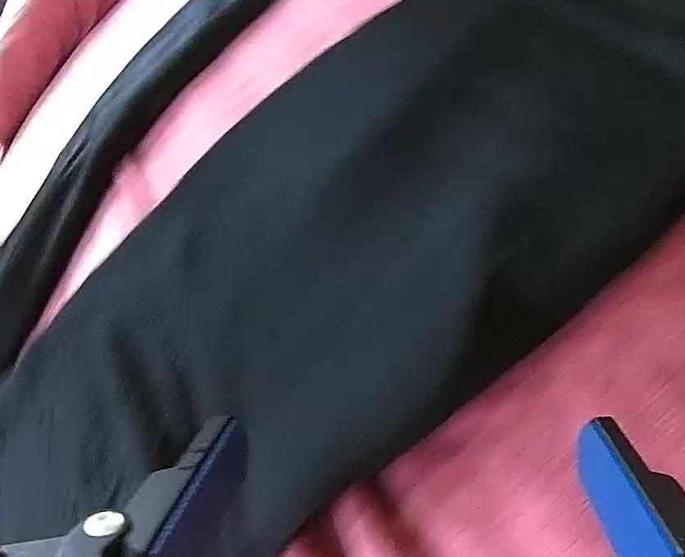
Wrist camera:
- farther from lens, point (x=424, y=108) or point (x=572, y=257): point (x=424, y=108)
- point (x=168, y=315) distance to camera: 8.8 inches
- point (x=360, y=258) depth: 6.6 inches
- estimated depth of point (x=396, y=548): 4.7 inches
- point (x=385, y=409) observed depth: 5.5 inches
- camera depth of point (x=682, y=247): 4.3 inches
